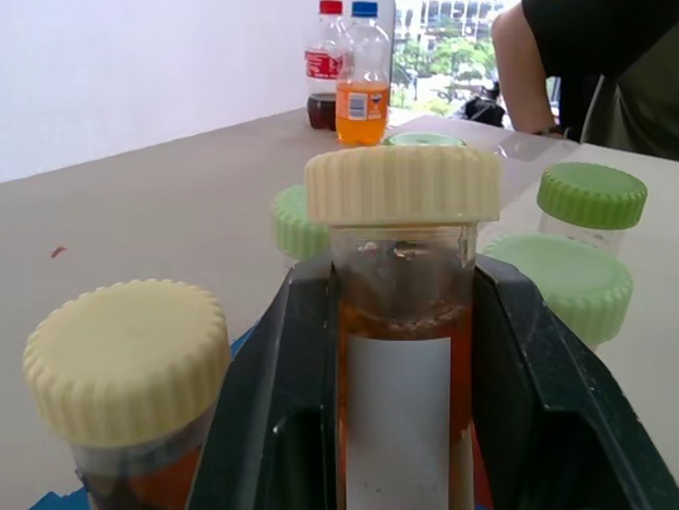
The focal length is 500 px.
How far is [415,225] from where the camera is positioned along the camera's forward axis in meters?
0.078

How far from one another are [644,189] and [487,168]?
0.128 meters

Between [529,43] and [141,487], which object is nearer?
[141,487]

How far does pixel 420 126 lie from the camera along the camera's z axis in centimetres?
76.5

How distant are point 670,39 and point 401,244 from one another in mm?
931

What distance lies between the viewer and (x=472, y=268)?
3.45 inches

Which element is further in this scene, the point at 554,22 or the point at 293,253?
the point at 554,22

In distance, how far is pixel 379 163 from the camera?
7.5 cm

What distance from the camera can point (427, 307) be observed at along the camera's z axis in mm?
82

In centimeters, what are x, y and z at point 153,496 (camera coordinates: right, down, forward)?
(-3.8, 4.9, 10.3)

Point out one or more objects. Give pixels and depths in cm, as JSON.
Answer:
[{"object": "cream-capped tube", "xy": [401, 314], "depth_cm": 8.2}]

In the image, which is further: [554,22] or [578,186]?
[554,22]

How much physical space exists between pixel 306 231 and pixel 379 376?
0.218ft

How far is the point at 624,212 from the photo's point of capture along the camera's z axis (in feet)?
0.548

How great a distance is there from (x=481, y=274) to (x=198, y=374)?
5.4cm

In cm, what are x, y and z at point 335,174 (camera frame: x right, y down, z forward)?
(-0.1, -1.3, 7.9)

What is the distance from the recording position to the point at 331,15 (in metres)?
0.630

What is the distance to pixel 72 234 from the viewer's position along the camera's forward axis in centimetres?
41.2
